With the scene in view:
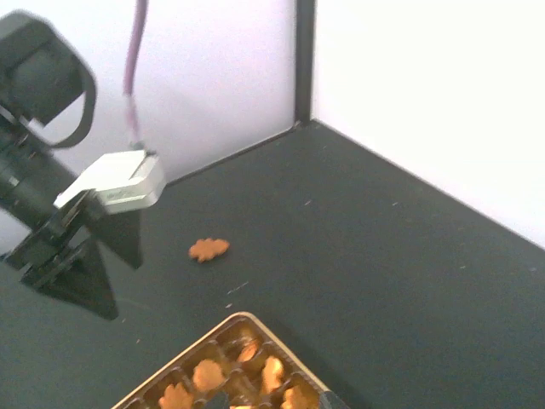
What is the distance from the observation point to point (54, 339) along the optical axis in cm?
44.4

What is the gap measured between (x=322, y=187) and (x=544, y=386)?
15.68 inches

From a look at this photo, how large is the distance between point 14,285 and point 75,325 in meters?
0.131

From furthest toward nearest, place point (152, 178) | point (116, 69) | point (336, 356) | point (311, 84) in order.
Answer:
point (311, 84)
point (116, 69)
point (336, 356)
point (152, 178)

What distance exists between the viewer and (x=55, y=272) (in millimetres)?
277

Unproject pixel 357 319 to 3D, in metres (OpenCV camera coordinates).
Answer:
(0.104, 0.142, 0.454)

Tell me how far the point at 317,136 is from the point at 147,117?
0.339 m

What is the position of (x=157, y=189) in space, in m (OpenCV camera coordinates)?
(-0.088, -0.011, 0.279)

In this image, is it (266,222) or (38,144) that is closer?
(38,144)

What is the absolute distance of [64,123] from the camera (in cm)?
57.1

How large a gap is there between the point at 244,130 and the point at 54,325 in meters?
0.515

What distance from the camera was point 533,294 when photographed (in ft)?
1.553

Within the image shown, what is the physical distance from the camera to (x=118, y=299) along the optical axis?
48.6 centimetres

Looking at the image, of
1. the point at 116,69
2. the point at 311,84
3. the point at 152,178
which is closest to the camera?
the point at 152,178

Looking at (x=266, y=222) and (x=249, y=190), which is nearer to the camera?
(x=266, y=222)

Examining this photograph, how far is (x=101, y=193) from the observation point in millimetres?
267

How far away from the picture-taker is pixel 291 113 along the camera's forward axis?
86.4 centimetres

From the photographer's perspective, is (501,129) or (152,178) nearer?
(152,178)

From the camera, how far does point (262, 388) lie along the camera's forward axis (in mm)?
365

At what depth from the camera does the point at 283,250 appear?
54.1 cm

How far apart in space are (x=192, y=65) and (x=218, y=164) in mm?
183

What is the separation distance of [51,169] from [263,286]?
0.978 feet

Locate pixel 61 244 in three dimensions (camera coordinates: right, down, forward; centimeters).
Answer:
(-15.9, 3.0, 27.4)
